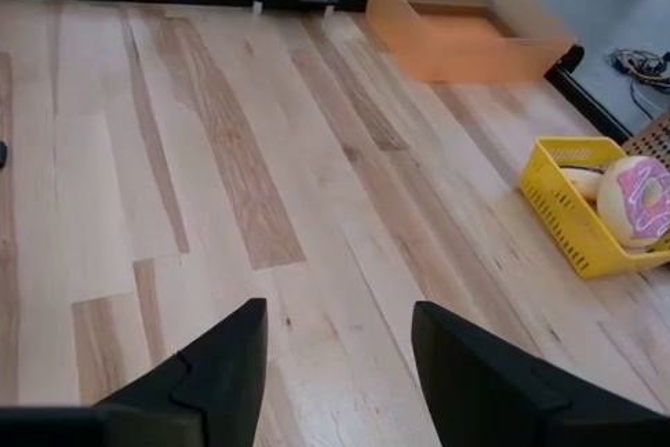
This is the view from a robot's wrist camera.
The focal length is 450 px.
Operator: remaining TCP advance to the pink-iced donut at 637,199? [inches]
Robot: Around 11.1 in to go.
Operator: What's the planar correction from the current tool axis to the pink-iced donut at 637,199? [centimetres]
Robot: To line the gripper up with the pink-iced donut at 637,199 in its own frame, it should move 28.5 cm to the right and 4.5 cm down.
